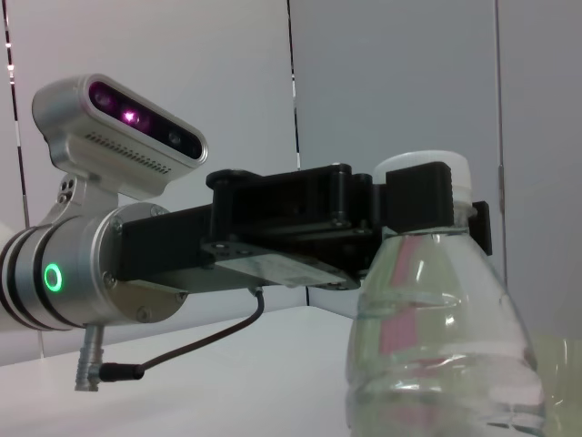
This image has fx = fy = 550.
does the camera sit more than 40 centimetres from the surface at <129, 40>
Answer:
Yes
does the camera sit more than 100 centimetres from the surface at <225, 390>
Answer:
No
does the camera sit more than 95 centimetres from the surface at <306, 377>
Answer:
No
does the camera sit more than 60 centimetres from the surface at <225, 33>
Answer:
Yes
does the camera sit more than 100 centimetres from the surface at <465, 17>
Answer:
No
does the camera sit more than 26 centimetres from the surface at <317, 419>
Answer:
Yes
